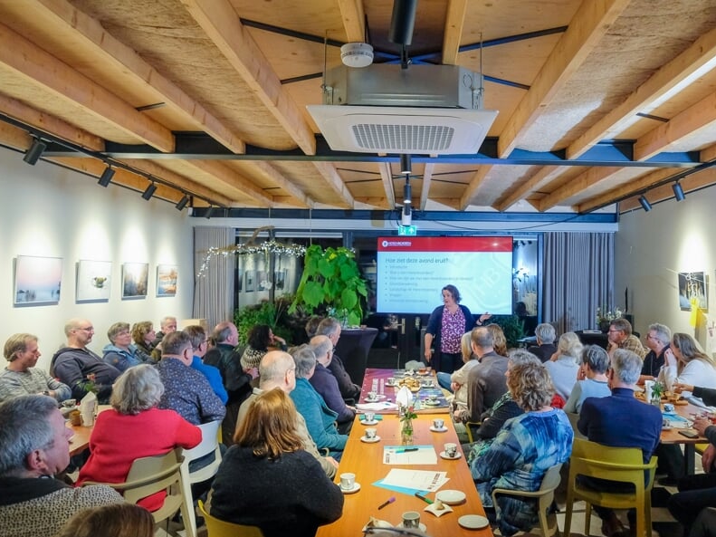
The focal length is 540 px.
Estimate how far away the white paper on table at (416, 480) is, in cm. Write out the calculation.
Endpoints: (381, 479), (446, 483)
Physical span: about 29.9 cm
Span in pixels = sqrt((446 - 381)^2 + (483 - 479)^2) = 65 px
Depth = focal length * physical span / span in pixels = 540 * 29.9 / 65 = 248.4 cm
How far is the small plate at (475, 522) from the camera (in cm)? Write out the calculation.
Endpoints: (457, 522), (489, 522)
Physical span: about 11.9 cm
Span in pixels = 489 - 457 = 32 px
Depth = focal length * physical span / span in pixels = 540 * 11.9 / 32 = 200.8 cm
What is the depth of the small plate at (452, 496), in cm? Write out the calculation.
Endpoints: (435, 497), (466, 497)
Physical span: about 13.1 cm
Span in pixels = 466 - 435 = 31 px
Depth = focal length * physical span / span in pixels = 540 * 13.1 / 31 = 228.2 cm
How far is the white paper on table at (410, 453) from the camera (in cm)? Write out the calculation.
Endpoints: (382, 455), (437, 454)
Physical span: about 28.6 cm
Span in pixels = sqrt((437 - 382)^2 + (455 - 454)^2) = 55 px
Depth = focal length * physical span / span in pixels = 540 * 28.6 / 55 = 280.8 cm
